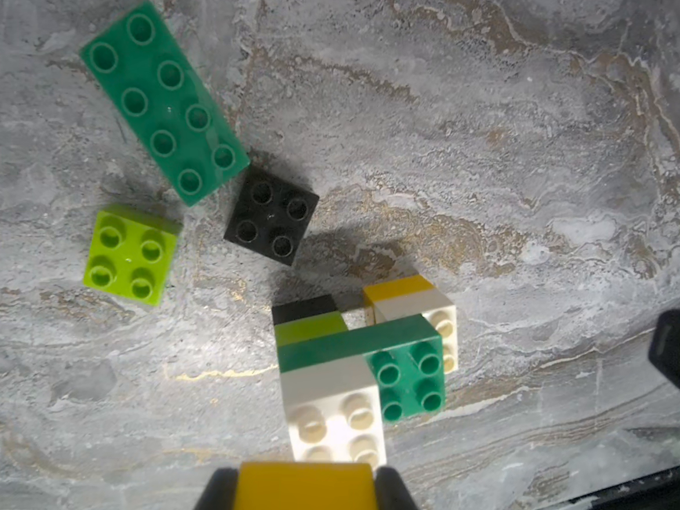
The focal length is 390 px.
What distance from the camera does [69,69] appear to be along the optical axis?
0.500ft

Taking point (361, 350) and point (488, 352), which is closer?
point (361, 350)

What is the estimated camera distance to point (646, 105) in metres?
0.210

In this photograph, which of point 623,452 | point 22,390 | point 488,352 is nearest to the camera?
point 22,390

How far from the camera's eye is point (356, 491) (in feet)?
0.241

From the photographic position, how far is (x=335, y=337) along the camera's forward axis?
16.3cm

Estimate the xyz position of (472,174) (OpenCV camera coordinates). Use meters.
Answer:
(0.064, -0.037, 0.200)

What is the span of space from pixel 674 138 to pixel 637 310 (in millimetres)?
91

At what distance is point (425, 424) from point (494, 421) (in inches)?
1.81

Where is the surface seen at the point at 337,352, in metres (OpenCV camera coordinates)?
(-0.002, 0.036, 0.152)

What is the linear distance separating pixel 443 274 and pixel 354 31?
117 mm

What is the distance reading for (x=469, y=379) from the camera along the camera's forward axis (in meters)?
0.234

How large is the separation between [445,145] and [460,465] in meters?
0.186

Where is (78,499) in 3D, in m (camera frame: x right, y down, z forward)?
(-0.145, 0.127, 0.200)

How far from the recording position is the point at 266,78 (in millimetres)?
169

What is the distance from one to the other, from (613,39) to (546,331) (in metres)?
0.141

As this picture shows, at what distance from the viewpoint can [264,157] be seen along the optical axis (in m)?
0.177

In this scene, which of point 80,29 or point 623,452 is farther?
point 623,452

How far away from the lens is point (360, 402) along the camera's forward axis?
0.445 ft

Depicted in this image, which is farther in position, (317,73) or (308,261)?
(308,261)

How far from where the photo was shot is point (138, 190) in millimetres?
169

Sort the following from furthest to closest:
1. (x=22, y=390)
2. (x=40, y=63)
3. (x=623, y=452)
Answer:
(x=623, y=452) → (x=22, y=390) → (x=40, y=63)

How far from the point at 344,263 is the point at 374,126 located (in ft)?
0.204
